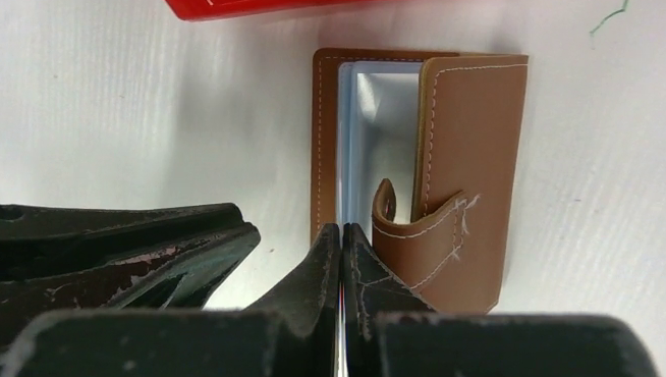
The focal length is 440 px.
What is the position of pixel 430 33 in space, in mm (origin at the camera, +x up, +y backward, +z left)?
(62, -173, -39)

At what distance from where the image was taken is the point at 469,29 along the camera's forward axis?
0.17 meters

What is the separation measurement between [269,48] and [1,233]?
118mm

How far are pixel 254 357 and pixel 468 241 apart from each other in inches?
5.32

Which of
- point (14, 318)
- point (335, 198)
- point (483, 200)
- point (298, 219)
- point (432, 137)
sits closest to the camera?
point (14, 318)

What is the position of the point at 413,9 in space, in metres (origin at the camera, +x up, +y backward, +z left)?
(0.071, -0.171, -0.032)

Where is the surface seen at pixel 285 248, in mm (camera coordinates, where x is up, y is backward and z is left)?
(-28, -212, 22)

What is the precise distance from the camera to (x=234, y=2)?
0.15 metres

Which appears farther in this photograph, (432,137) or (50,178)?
(50,178)

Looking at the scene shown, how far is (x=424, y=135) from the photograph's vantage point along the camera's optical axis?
12.1cm

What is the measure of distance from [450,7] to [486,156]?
6.2 centimetres

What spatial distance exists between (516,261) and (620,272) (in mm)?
43

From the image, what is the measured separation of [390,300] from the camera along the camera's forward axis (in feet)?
0.27

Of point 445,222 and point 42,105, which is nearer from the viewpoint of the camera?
point 445,222

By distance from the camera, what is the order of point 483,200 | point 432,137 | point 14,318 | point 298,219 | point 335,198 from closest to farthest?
point 14,318 < point 432,137 < point 483,200 < point 335,198 < point 298,219

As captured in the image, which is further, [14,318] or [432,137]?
[432,137]

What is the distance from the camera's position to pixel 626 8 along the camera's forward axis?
157 mm

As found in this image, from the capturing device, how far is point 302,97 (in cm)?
19.0

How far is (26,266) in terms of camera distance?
11.1 cm

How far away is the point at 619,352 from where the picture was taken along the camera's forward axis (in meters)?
0.03

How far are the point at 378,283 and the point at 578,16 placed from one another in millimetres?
137

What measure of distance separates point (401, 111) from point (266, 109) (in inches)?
2.53

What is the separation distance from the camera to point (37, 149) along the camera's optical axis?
0.732 feet
